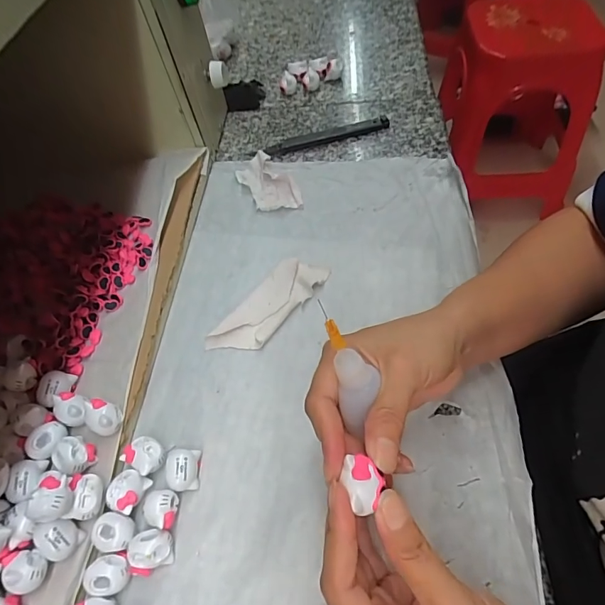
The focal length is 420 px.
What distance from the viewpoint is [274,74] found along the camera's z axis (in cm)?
59.2

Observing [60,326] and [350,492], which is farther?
[60,326]

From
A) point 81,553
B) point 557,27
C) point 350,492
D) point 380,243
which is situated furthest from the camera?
point 557,27

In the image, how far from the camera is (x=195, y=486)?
27.8 cm

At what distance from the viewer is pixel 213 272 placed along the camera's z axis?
0.385 meters

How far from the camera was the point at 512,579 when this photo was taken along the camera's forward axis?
0.238 meters

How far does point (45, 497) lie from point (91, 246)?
21.7 cm

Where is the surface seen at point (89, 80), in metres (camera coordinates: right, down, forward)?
(-0.200, -0.209, 0.399)

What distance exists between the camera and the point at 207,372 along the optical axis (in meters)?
0.328

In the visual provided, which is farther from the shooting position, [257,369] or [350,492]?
[257,369]

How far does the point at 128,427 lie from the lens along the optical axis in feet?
0.988

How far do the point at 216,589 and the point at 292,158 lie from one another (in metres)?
0.397

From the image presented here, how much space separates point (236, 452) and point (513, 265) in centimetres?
23.4

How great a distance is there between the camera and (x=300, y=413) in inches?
11.89

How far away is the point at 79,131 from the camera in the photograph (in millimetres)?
452

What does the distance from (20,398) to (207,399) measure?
131mm

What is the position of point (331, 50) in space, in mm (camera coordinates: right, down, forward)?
(44, -373, 627)

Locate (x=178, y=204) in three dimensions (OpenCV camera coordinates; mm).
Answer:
(-118, -93, 404)

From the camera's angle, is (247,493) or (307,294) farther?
(307,294)

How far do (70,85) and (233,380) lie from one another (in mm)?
327

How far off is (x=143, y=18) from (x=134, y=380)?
11.64 inches

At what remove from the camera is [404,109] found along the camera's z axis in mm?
502

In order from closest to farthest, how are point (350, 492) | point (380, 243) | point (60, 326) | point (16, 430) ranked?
point (350, 492) → point (16, 430) → point (60, 326) → point (380, 243)
